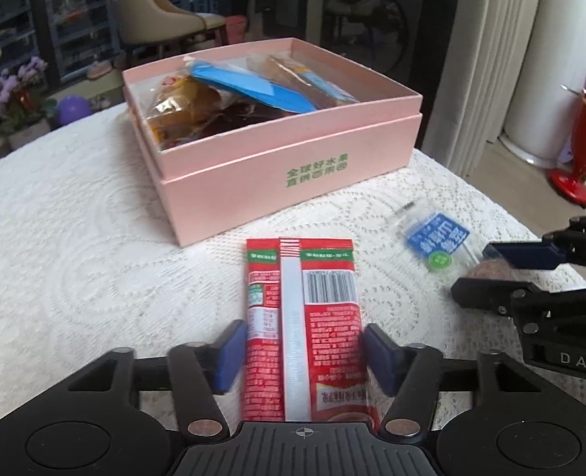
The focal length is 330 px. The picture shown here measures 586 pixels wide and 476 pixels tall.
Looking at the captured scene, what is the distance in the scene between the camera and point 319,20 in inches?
65.56

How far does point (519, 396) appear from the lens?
0.195 feet

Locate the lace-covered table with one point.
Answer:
(77, 245)

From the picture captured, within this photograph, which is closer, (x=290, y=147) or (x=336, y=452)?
(x=336, y=452)

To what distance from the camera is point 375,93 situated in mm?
273

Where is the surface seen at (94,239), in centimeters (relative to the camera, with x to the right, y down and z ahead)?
(-13.8, 0.0, 20.4)

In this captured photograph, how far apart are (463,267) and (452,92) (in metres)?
0.81

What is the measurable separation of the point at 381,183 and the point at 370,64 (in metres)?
1.58

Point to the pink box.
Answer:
(284, 164)

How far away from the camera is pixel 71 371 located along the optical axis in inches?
5.46

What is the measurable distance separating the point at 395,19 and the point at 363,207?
4.984 feet

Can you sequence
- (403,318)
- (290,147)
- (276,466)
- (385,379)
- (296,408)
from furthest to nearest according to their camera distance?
(290,147), (403,318), (296,408), (385,379), (276,466)

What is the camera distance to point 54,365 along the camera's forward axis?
0.14 meters

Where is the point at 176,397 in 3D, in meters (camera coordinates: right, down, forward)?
(-0.028, 0.038, 0.070)

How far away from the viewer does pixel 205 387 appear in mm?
75

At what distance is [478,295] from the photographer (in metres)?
0.16

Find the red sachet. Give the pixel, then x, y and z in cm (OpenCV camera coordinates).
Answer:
(302, 312), at (0.5, 3.7, 16.3)

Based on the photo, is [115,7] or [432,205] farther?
[115,7]

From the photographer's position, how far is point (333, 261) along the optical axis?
0.19 meters

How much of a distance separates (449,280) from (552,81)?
160.5 centimetres
